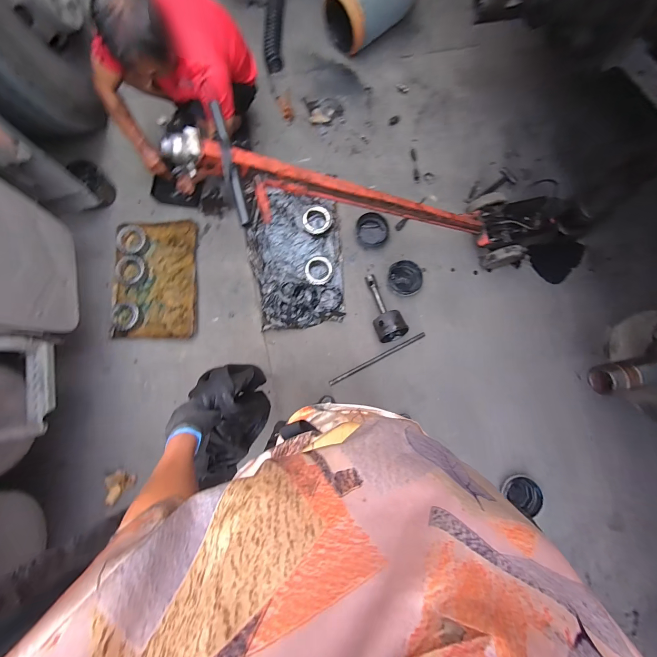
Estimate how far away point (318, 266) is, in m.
1.466
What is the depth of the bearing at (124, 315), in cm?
143.0
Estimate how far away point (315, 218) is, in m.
1.496
